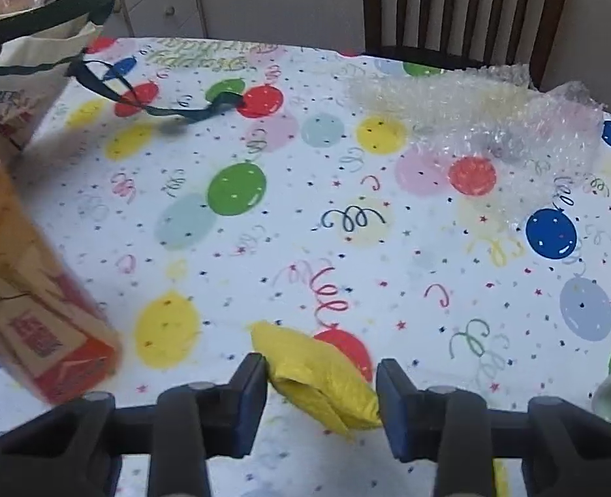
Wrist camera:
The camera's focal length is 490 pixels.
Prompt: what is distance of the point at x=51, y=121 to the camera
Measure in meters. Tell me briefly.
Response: Relative to the camera, the point at x=51, y=121 sits at a depth of 0.423 meters.

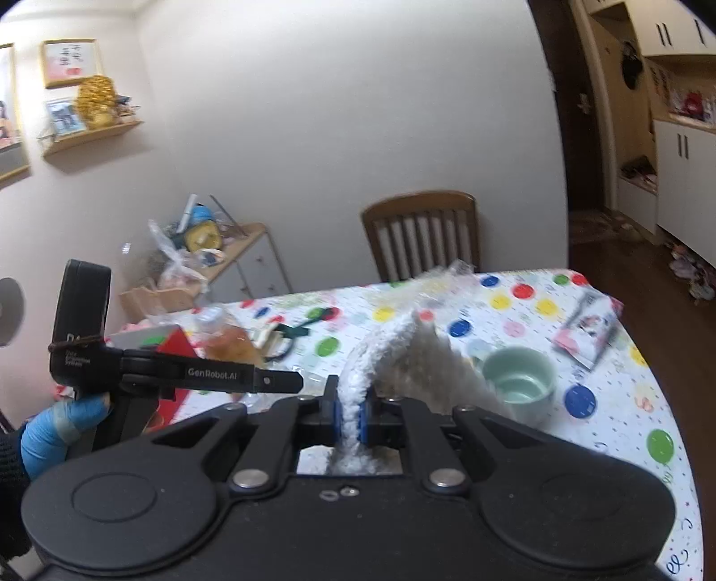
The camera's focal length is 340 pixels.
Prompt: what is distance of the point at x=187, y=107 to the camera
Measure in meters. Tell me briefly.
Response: Relative to the camera, the point at x=187, y=107 sits at a depth of 1.121 meters.

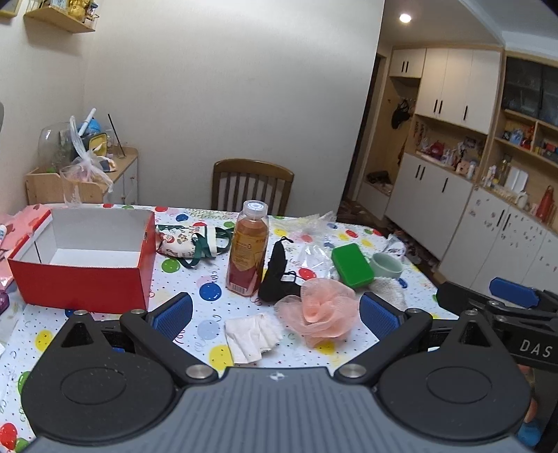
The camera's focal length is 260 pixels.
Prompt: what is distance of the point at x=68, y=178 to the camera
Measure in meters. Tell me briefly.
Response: Relative to the camera, the point at x=68, y=178 sits at a depth of 0.569 meters.

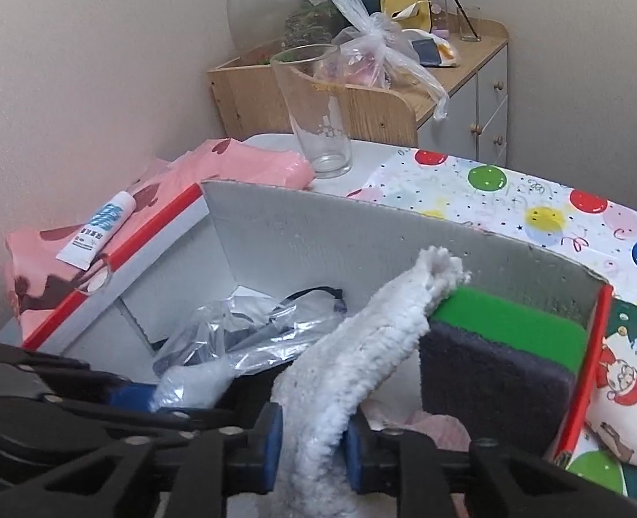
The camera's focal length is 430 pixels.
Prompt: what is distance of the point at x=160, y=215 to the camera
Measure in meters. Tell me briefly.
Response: Relative to the camera, the point at x=160, y=215 sits at a depth of 0.277 meters.

